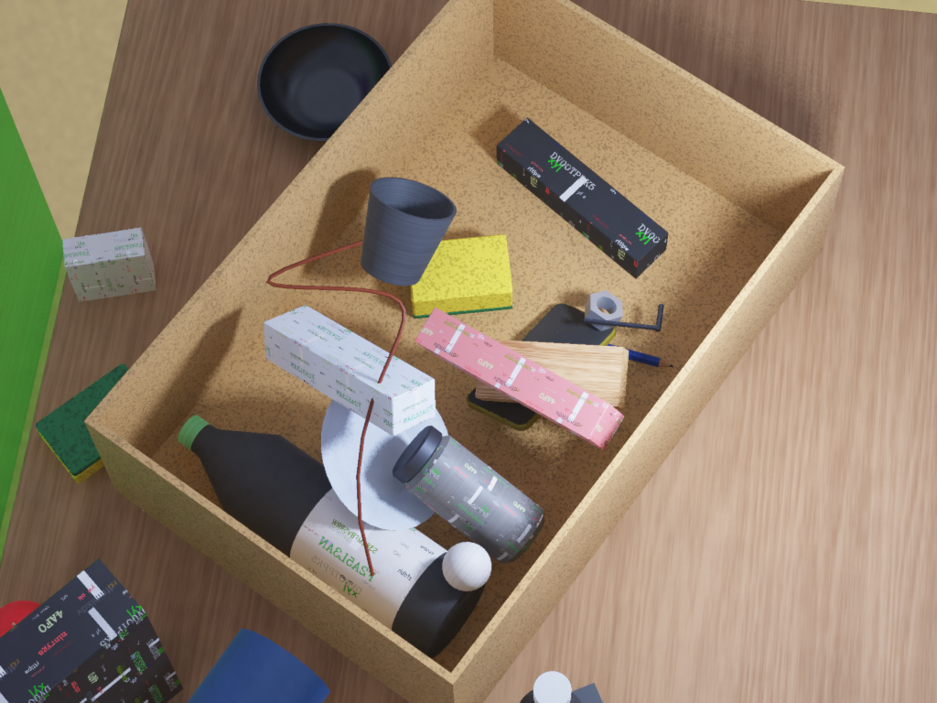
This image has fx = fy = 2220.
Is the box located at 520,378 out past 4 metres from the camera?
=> no
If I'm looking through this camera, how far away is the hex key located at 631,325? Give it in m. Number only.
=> 2.1
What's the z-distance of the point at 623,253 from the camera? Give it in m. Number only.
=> 2.1
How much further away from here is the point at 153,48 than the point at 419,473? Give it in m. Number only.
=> 0.3
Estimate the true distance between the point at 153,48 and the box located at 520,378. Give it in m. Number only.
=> 0.6
